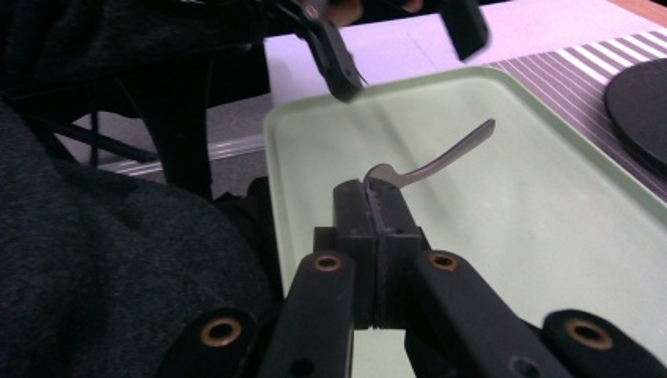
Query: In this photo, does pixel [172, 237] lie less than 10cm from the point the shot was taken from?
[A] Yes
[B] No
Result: [B] No
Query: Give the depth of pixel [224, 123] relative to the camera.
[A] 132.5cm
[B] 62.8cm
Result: [A] 132.5cm
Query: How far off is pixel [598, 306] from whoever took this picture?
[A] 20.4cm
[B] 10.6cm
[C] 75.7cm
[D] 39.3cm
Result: [A] 20.4cm
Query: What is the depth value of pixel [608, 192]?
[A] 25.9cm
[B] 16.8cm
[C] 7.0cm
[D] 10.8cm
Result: [A] 25.9cm
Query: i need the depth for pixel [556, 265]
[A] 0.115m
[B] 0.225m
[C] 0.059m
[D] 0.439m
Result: [B] 0.225m
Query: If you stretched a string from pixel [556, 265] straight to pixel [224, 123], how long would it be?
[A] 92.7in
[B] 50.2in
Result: [B] 50.2in
